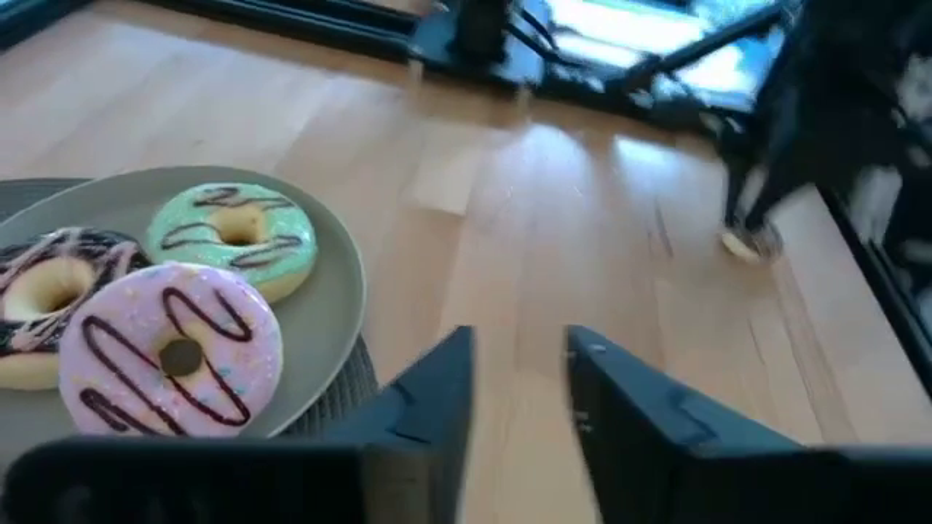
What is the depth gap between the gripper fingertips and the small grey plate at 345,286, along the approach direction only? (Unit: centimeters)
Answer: Around 15.4 centimeters forward.
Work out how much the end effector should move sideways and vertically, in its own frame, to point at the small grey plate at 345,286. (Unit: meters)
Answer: It's 0.082 meters left and 0.047 meters down in the gripper's frame.
